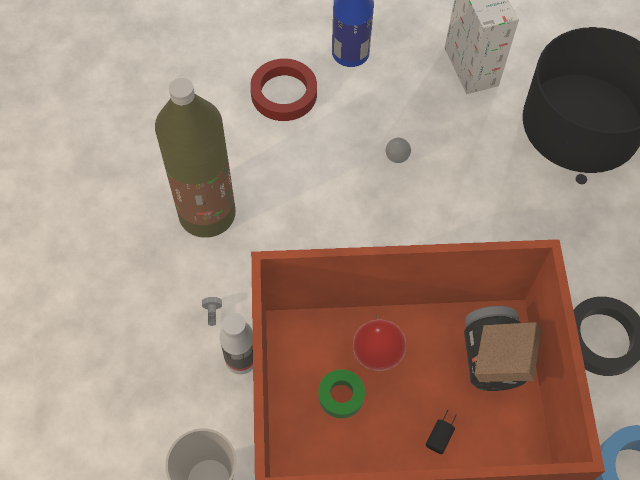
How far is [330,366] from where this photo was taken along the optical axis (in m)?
1.25

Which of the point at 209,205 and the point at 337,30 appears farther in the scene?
the point at 337,30

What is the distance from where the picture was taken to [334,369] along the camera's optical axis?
1.25m

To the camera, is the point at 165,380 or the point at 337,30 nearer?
the point at 165,380

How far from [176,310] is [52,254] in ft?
0.69

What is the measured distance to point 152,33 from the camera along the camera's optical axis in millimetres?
1529

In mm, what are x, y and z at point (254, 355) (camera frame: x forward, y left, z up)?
(1082, 79, -140)

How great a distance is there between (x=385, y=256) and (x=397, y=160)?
0.918ft

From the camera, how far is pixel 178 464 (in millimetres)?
1133

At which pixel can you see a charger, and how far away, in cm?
(440, 436), 119.1 cm

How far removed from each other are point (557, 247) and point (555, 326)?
0.335ft

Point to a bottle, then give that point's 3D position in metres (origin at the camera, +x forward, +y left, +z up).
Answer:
(196,161), at (1.161, 0.161, 0.102)

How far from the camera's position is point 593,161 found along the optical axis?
137.6 cm

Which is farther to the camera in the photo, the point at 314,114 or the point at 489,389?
the point at 314,114

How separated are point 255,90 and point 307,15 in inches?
7.85

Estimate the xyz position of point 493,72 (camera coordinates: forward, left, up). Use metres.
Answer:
(1.443, -0.280, 0.271)

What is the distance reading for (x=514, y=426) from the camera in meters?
1.22

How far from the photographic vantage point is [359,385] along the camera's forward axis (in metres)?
1.22

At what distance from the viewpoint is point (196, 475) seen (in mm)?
1179
